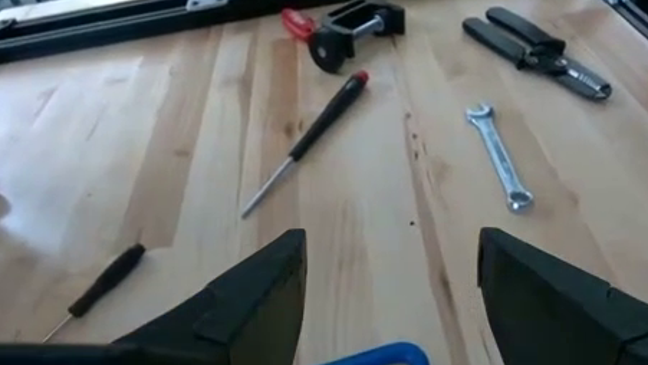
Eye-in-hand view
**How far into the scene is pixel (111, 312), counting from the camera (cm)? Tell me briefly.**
Measured from the camera, pixel (111, 312) is 29.5 centimeters away.

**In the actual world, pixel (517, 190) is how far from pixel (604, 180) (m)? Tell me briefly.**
Measured point to point, pixel (517, 190) and pixel (604, 180) are 0.058 meters apart.

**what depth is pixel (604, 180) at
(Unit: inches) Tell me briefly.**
From the viewpoint of this photo, pixel (604, 180) is 11.5 inches away.

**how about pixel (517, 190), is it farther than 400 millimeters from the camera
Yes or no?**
No.

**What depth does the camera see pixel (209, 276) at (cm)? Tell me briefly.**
Seen from the camera, pixel (209, 276) lies at a depth of 30.0 centimeters.

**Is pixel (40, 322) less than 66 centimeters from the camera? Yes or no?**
Yes.

